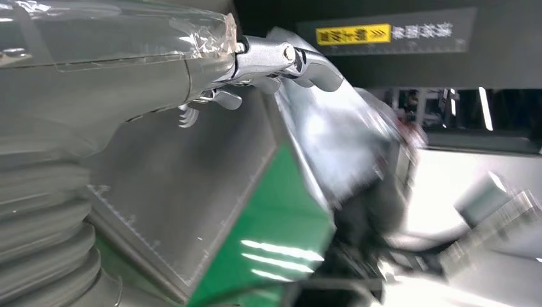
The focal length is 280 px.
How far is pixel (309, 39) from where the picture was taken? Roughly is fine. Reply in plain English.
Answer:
It's 355 millimeters away.
